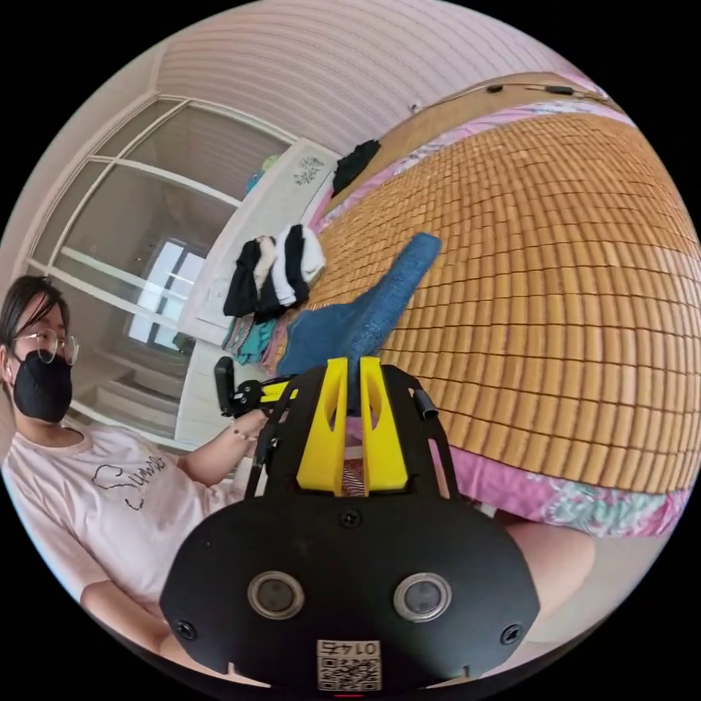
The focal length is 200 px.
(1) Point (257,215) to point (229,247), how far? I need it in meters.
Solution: About 0.293 m.
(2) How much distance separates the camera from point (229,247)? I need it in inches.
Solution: About 41.5 in.
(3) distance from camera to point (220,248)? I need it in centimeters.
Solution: About 102.9 cm.
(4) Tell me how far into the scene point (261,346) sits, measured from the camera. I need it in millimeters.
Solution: About 882 mm.
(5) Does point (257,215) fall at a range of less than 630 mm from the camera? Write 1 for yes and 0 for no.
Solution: 0
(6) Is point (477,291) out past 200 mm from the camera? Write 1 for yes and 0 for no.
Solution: 1
